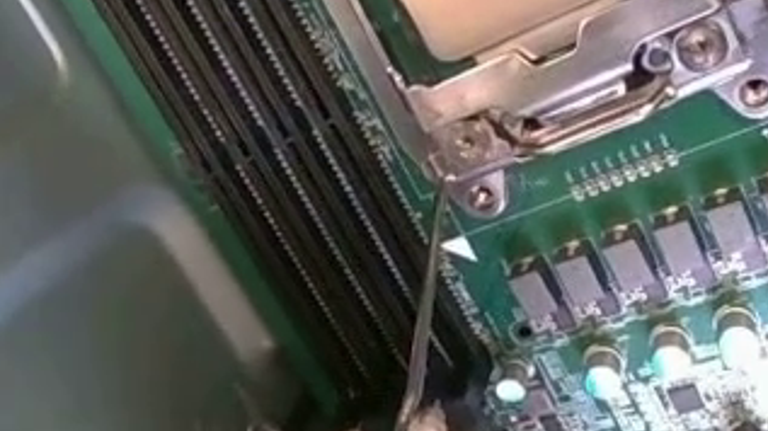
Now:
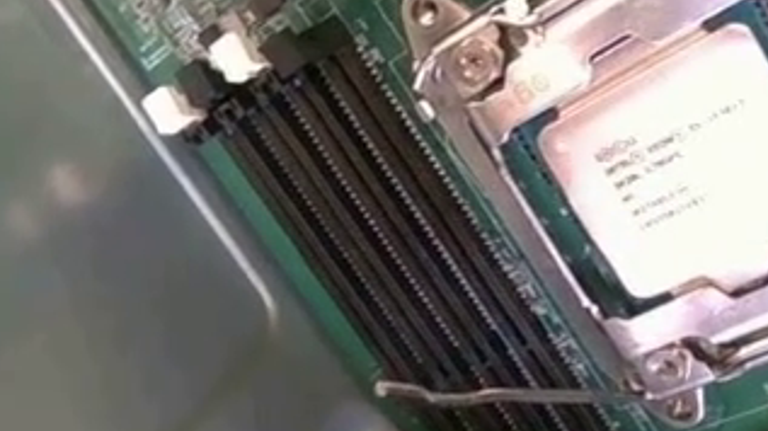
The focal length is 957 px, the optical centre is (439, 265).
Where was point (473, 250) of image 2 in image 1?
[278, 7]
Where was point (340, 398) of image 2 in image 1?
[135, 176]
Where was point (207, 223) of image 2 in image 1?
out of view
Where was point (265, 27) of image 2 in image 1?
out of view
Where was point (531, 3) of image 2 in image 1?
out of view
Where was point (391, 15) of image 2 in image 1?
out of view
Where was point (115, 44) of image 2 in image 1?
out of view
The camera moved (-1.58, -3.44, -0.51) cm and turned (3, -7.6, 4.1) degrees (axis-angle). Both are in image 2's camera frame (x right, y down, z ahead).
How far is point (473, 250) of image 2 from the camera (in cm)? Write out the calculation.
In image 1: (278, 7)
Lens distortion: small
Corrected for the turn = (278, 7) rotated by (-3, 7.6, -4.1) degrees = (392, 71)
Shift in y = 71 - 250 = -179 px
Pixels from centre = 71 - 265 = -194 px
Depth = (focal length * move down - pixels from centre * move ahead) / shift = (957 * (-3.44) - (-194) * (-0.51)) / (-179) = (-3292.08 - 98.94) / (-179) = -3391.02 / (-179) = 18.9 cm
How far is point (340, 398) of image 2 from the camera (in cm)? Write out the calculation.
In image 1: (135, 176)
Lens distortion: small
Corrected for the turn = (135, 176) rotated by (-3, 7.6, -4.1) degrees = (267, 245)
Shift in y = 245 - 398 = -153 px
Pixels from centre = 245 - 265 = -20 px
Depth = (focal length * move down - pixels from centre * move ahead) / shift = (957 * (-3.44) - (-20) * (-0.51)) / (-153) = (-3292.08 - 10.2) / (-153) = -3302.28 / (-153) = 21.6 cm
